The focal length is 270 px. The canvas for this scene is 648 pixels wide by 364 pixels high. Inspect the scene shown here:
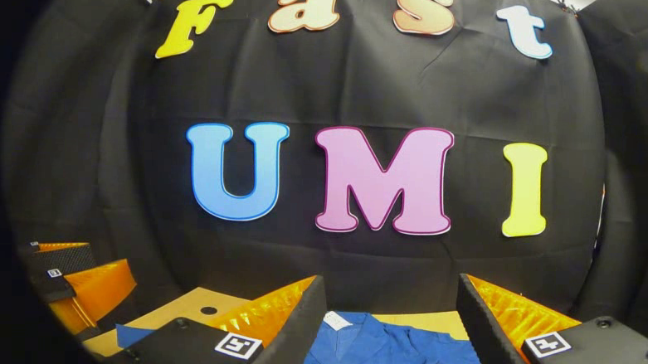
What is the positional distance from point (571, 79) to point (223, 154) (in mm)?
1275

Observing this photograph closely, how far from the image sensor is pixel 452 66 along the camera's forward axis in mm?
683

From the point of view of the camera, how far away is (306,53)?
2.436ft

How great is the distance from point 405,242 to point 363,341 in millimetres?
334

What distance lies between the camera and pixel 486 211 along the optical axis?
0.651m

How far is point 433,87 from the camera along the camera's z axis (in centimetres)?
69.0

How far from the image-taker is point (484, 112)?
0.661m

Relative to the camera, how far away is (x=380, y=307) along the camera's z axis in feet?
2.369

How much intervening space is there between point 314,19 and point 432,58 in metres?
0.434

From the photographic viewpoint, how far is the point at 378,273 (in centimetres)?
71.4

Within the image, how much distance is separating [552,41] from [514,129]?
0.559 m

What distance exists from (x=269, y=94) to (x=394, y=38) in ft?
1.462

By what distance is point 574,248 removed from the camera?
583mm

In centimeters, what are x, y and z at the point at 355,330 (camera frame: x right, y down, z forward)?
(5.9, 46.1, 62.0)

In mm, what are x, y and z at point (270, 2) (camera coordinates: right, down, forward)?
(-252, -735, 766)

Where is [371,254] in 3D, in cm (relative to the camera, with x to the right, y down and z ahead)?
(12.5, 23.5, 71.4)

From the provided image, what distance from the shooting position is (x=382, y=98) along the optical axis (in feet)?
2.316

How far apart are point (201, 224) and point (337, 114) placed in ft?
1.894
